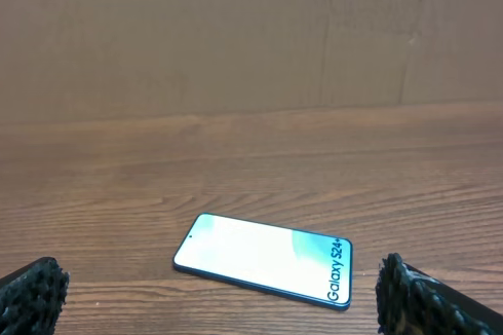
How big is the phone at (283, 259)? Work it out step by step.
Actual size ~ 15.5 cm
Edges: (186, 236), (351, 276)
Size in pixels = sqrt((351 - 186)**2 + (276 - 236)**2) = 170 px
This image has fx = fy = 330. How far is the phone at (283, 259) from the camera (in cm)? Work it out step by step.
Distance from the camera = focal length * actual size / size in pixels = 330 * 15.5 / 170 = 30.1 cm
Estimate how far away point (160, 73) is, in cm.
58.5
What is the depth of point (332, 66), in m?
0.580
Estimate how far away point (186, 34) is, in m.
0.554
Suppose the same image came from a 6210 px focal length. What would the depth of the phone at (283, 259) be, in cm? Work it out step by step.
Distance from the camera = focal length * actual size / size in pixels = 6210 * 15.5 / 170 = 566.2 cm
